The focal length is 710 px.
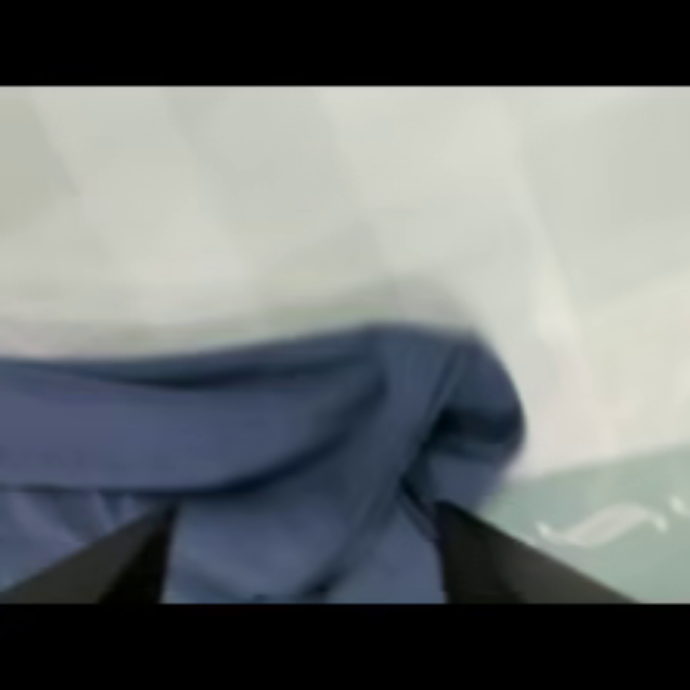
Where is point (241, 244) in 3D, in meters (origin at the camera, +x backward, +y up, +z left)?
(-0.219, 0.043, 0.018)

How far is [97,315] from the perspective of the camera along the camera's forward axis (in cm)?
24.9

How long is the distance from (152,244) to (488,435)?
12.3cm

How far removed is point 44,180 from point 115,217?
2.7 cm

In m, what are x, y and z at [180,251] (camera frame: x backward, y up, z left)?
(-0.227, 0.043, 0.038)

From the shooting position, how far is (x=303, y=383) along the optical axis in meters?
0.229

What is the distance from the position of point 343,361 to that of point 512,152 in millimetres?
78

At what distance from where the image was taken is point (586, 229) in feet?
0.605

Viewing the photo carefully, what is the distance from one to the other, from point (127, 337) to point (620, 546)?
0.174m

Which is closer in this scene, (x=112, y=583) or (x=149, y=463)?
(x=112, y=583)

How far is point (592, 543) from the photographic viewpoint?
0.218 meters

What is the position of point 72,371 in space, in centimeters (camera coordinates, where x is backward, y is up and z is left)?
(-25.2, 0.4, 8.1)

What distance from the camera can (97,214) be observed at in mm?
231

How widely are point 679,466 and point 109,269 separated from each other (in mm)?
186

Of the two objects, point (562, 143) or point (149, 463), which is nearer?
point (562, 143)

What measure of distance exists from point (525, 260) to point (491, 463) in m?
0.066

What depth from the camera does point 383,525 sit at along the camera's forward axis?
23.9 centimetres

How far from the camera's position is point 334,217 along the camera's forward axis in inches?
8.10

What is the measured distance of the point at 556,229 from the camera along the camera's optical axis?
0.187 metres

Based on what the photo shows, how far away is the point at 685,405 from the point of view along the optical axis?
0.193 meters
